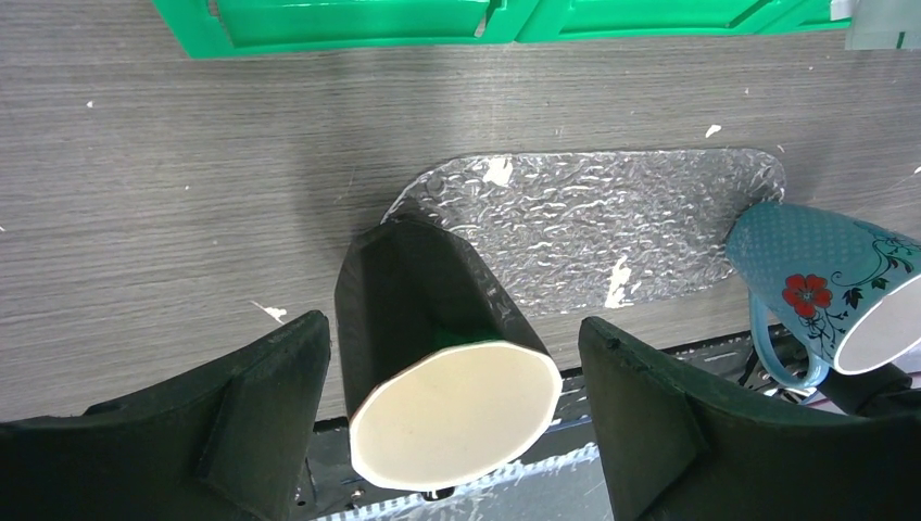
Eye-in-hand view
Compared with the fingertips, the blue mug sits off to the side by 8.3 inches to the right.
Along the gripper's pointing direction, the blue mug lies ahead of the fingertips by 3.3 inches.
